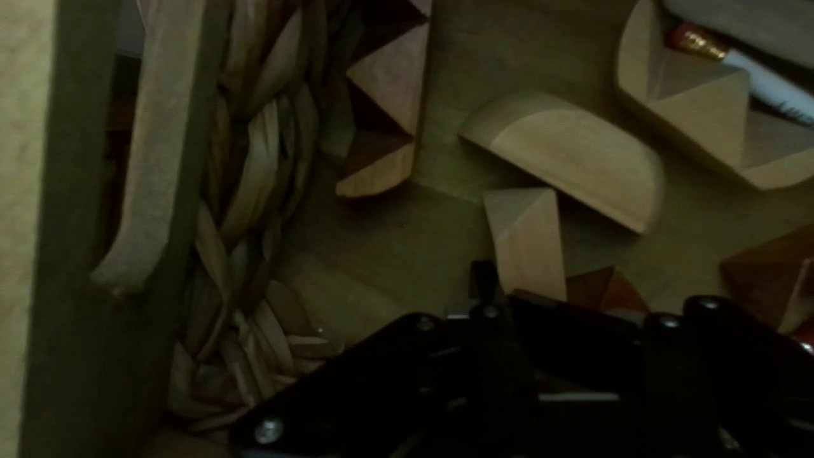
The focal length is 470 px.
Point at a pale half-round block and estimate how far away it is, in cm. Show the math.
Position in the image: (566, 159)
Endpoints: (486, 103), (662, 199)
Apparent size = √((662 - 486)² + (199 - 103)²) = 200 px
Real size ≈ 6.2 cm
Distance from the camera = focal length × real size / apparent size = 470 × 6.2 / 200 = 14.6 cm
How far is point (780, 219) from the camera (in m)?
0.160
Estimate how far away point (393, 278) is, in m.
0.180
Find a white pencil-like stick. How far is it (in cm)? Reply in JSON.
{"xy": [764, 83], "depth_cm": 13.9}
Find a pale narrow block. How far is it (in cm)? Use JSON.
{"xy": [527, 248], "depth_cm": 14.1}
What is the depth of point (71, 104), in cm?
6.5
